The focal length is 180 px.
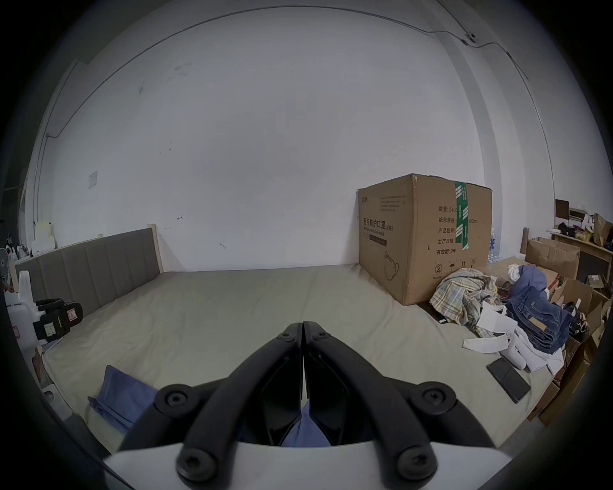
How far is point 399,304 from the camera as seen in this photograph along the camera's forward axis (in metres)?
0.633

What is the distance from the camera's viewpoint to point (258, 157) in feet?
3.429

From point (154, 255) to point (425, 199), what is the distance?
5.437ft

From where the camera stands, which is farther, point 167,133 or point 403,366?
point 167,133

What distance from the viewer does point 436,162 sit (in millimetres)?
1060

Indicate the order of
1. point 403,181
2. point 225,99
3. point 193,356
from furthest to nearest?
1. point 225,99
2. point 403,181
3. point 193,356

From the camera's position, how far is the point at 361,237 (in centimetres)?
112.6

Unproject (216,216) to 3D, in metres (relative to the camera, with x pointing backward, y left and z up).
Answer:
(-1.109, 0.598, 0.195)

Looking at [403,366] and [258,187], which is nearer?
[403,366]

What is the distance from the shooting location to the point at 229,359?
389 millimetres

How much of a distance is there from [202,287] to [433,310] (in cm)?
107.3

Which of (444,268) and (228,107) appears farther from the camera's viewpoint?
(228,107)

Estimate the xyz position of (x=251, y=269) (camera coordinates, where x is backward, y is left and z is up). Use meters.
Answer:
(-1.191, 0.377, -0.162)

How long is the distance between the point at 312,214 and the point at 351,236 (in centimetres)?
29.5

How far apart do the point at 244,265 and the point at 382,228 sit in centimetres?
88.7

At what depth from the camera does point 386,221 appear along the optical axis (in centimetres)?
76.7

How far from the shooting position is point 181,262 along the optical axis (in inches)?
45.38

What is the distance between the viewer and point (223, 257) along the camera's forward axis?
3.813 feet

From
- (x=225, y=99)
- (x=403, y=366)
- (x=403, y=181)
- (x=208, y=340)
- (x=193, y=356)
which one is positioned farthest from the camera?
(x=225, y=99)

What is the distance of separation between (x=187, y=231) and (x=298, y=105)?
1156mm

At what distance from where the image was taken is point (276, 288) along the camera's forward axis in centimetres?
84.5

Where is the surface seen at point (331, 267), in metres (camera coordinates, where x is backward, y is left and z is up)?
(-1.133, -0.160, -0.136)

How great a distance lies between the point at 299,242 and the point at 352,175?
0.551 m
